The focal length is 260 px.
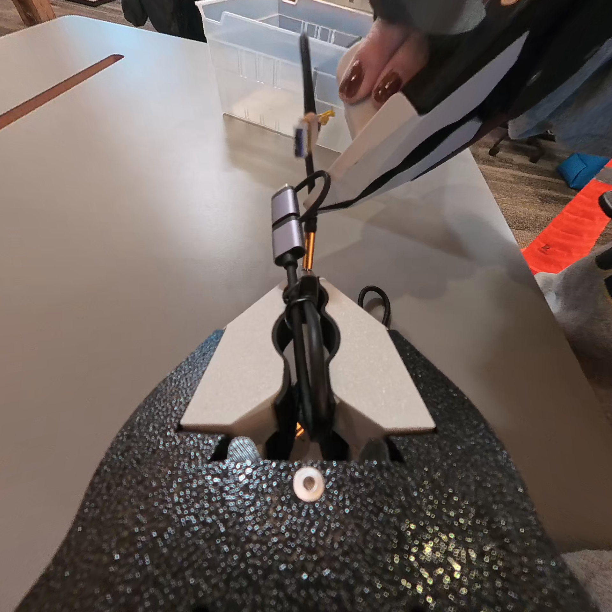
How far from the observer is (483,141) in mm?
2341

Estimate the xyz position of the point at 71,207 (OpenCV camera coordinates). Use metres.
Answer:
(-0.210, -0.088, 0.229)

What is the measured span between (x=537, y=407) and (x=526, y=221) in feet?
6.790

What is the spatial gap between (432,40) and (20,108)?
45.4 cm

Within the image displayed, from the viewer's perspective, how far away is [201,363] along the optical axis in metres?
0.081

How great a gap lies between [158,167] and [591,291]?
463 mm

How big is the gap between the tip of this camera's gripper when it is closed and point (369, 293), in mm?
90

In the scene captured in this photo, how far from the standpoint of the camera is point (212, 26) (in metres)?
0.286

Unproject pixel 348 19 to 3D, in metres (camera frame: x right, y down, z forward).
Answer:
(0.063, -0.423, 0.380)

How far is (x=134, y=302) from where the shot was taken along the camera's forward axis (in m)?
0.187

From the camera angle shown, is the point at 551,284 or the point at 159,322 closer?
the point at 159,322

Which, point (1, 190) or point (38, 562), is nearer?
point (38, 562)

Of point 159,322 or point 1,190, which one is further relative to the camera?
point 1,190

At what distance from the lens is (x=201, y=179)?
0.277 meters

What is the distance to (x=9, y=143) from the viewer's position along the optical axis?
0.264 metres

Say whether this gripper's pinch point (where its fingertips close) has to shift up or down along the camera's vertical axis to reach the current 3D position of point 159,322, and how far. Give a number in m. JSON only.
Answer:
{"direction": "down", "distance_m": 0.027}

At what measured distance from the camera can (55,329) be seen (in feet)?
0.554

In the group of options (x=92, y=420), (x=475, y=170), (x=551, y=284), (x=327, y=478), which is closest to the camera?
(x=327, y=478)

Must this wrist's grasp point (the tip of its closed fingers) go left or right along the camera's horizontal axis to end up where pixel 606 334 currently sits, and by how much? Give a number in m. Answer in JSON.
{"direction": "right", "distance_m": 0.274}

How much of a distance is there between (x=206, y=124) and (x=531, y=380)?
1.483 ft

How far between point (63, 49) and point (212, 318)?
565 mm

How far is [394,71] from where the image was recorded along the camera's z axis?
0.365 feet

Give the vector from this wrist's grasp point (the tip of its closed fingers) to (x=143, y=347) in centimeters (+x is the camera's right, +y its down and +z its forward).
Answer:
(-10.8, 4.3, 1.8)

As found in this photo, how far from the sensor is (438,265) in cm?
25.3

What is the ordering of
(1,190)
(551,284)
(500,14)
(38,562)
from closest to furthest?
(500,14) → (38,562) → (1,190) → (551,284)

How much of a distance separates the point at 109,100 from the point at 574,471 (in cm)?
59.9

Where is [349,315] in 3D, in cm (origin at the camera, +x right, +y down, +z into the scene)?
(1.8, 0.4, 10.3)
